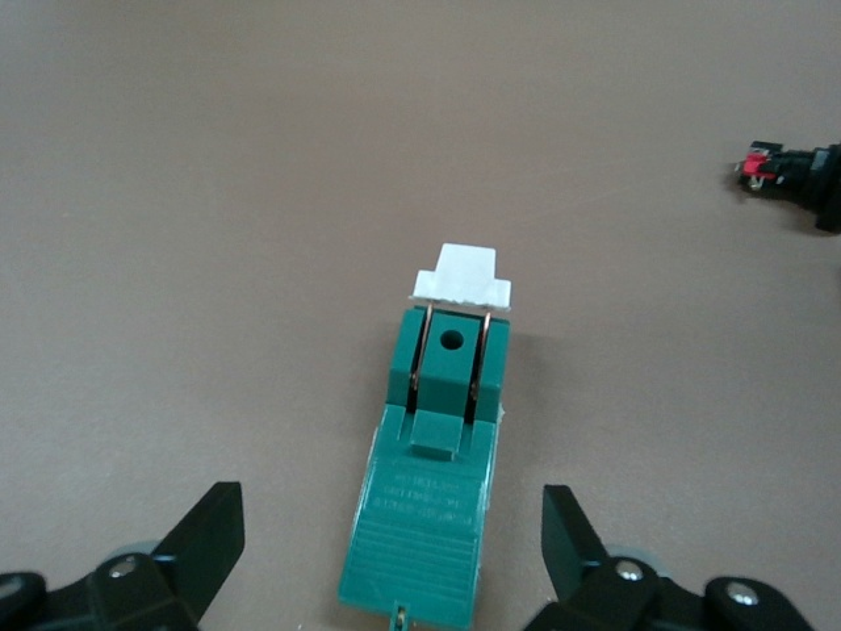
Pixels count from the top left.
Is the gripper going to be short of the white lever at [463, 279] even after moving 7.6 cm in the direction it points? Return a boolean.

False

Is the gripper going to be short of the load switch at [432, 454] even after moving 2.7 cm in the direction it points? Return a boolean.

False

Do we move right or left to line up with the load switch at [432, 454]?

Right.

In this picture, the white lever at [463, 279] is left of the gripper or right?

Right.

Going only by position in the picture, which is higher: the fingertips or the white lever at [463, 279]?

The white lever at [463, 279].

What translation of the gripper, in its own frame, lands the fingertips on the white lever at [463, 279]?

2.5 cm right, 7.5 cm up and 4.4 cm forward.

